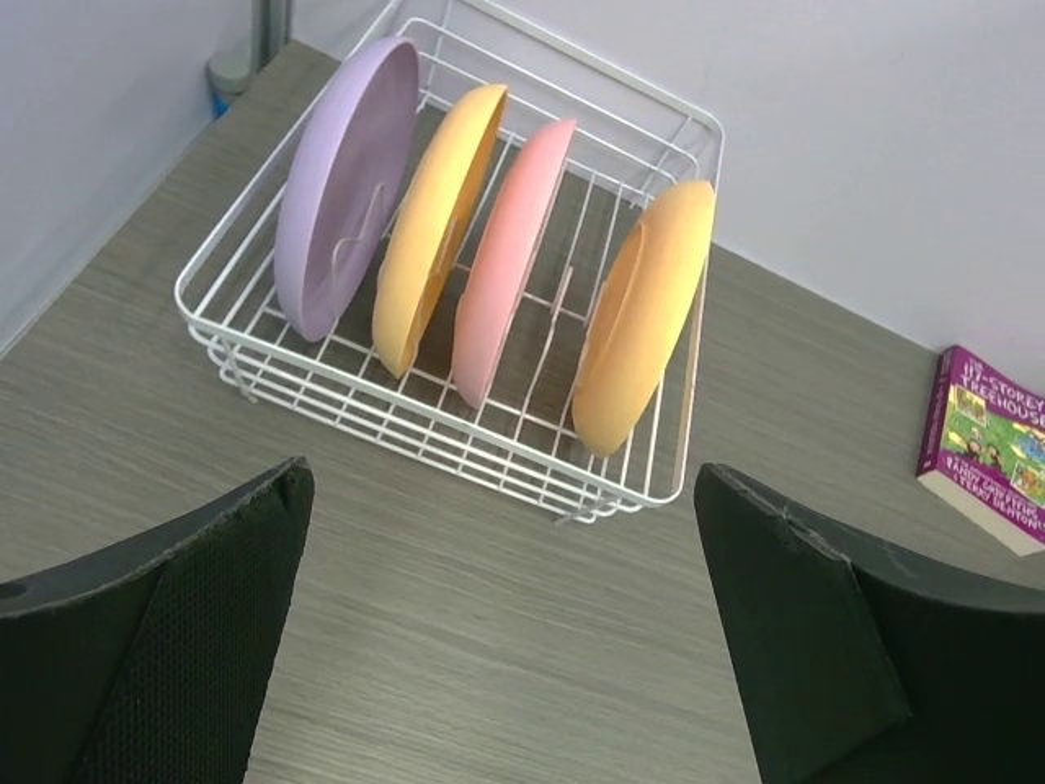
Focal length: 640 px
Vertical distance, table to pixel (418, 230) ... 171 millimeters.
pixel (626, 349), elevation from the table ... 155 millimeters.
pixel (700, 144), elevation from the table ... 89 millimeters.
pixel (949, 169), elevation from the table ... 174 millimeters.
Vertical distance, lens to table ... 421 millimeters.
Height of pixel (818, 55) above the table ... 201 millimeters.
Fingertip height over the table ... 289 millimeters.
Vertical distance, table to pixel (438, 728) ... 0 millimeters.
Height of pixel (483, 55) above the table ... 72 millimeters.
